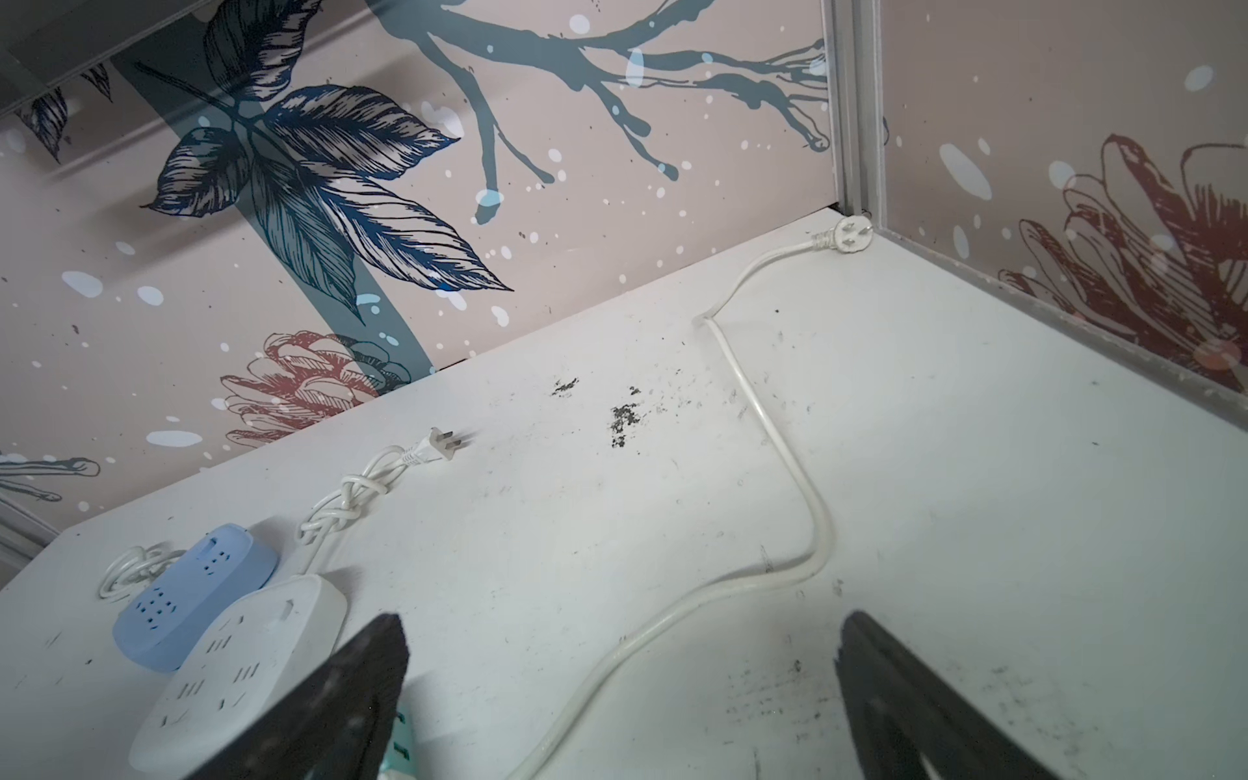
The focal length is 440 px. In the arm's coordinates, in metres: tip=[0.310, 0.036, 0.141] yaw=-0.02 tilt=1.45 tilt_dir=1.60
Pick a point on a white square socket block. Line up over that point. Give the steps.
White square socket block: pixel (270, 637)
Spot straight below the gripper: below the picture
Error right in the picture: about -0.270 m
Error up in the picture: about 0.096 m
Picture right, in the arm's axes = (cos(yaw), sin(yaw)) = (cos(-0.02), sin(-0.02)) = (1.000, -0.020)
Picture up, in the arm's axes = (-sin(yaw), cos(yaw)) = (0.020, 1.000)
Move = error right * picture right + error up * picture up = -0.270 * (1.000, -0.020) + 0.096 * (0.020, 1.000) = (-0.268, 0.101) m
Goal = tip + move = (0.310, 0.036) + (-0.268, 0.101) = (0.042, 0.137) m
Length of the move = sqrt((-0.268)^2 + 0.101^2) = 0.286 m
Lined up already (within 0.02 m)? 0.286 >= 0.02, so no
